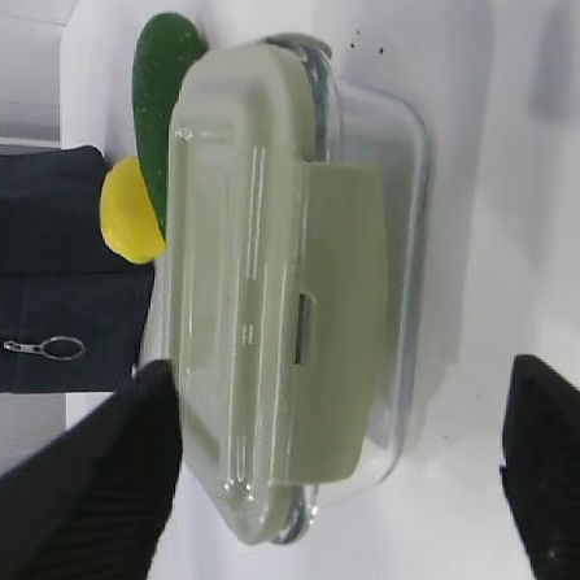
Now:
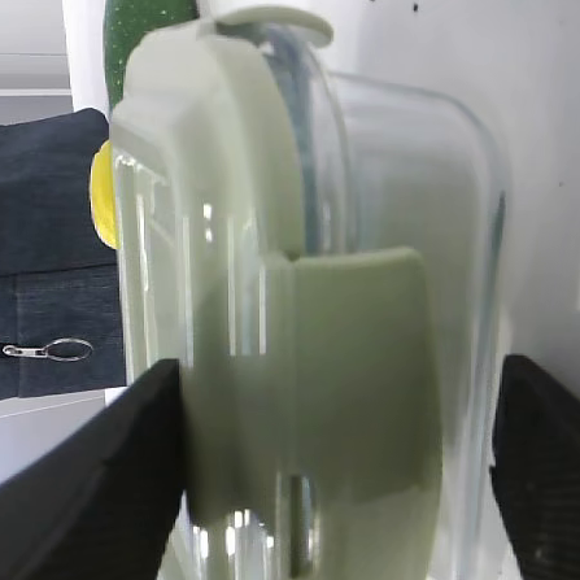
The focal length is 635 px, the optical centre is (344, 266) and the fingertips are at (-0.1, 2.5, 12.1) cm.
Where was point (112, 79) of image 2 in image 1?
[138, 108]
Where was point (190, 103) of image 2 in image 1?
[252, 82]
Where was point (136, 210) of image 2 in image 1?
[187, 175]
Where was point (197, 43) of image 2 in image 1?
[258, 48]
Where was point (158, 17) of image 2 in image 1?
[177, 62]
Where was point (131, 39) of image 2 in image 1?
[156, 77]
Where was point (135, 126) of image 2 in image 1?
[198, 109]
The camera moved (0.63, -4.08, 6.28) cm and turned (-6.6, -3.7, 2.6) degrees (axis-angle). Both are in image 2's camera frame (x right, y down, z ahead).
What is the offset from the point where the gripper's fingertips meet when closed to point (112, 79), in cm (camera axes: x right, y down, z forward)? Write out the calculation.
Match in image 1: (138, 108)
Lens distortion: small
Corrected for the turn = (138, 108) rotated by (6.6, 3.7, -2.6) degrees = (167, 40)
Parallax in x = 167 - 112 = 55 px
Pixels from centre = 167 - 344 = -177 px
Depth = (focal length * move right - pixels from centre * move ahead) / parallax = (635 * 0.63 - (-177) * 6.28) / 55 = (400.05 - (-1111.56)) / 55 = 1511.61 / 55 = 27.5 cm
Right of the camera = (x - centre x) * depth / focal length = (112 - 344) * 27.5 / 635 = -10.0 cm
Down from the camera = (y - centre y) * depth / focal length = (79 - 266) * 27.5 / 635 = -8.1 cm
From the fingertips = (right, down, depth) - fingertips = (-10.0, -8.1, 27.5) - (-0.1, 2.5, 12.1) = (-9.9, -10.6, 15.4) cm
If I closed now, would that point be between the fingertips? no
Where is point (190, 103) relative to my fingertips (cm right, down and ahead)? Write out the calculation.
Match in image 1: (252, 82)
Lens distortion: small
Corrected for the turn = (252, 82) rotated by (6.6, 3.7, -2.6) degrees = (280, 5)
Parallax in y = 5 - 103 = -98 px
Pixels from centre = 5 - 266 = -261 px
Depth = (focal length * move down - pixels from centre * move ahead) / parallax = (635 * (-4.08) - (-261) * 6.28) / (-98) = (-2590.8 - (-1639.08)) / (-98) = -951.72 / (-98) = 9.7 cm
Right of the camera = (x - centre x) * depth / focal length = (190 - 344) * 9.7 / 635 = -2.4 cm
Down from the camera = (y - centre y) * depth / focal length = (103 - 266) * 9.7 / 635 = -2.5 cm
From the fingertips = (right, down, depth) - fingertips = (-2.4, -2.5, 9.7) - (-0.1, 2.5, 12.1) = (-2.3, -5.0, -2.4) cm
If I closed now, would that point be between the fingertips? no
